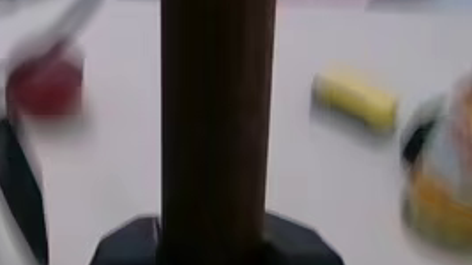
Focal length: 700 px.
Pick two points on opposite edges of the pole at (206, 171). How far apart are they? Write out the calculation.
Real span ~ 1.1 cm
Edges: (163, 171), (264, 171)
Apparent span = 264 - 163 = 101 px
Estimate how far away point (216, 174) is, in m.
0.08
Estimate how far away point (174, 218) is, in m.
0.08
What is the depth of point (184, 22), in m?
0.07
